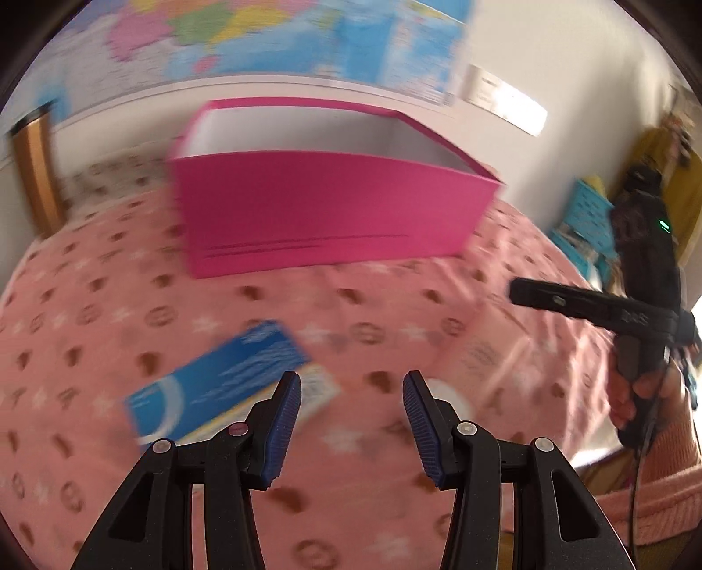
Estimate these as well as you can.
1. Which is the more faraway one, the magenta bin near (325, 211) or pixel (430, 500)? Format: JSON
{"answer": "magenta bin near (325, 211)"}
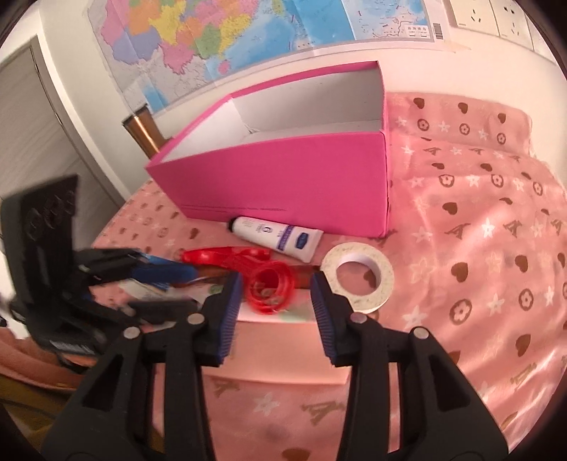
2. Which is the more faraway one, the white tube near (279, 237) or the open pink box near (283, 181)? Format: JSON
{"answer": "white tube"}
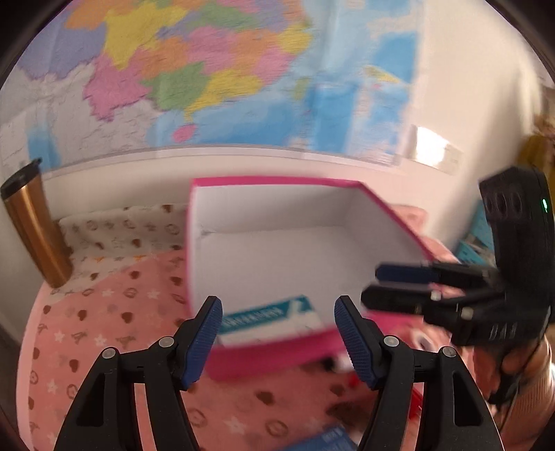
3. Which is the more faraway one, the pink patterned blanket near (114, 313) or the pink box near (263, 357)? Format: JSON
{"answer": "pink patterned blanket"}
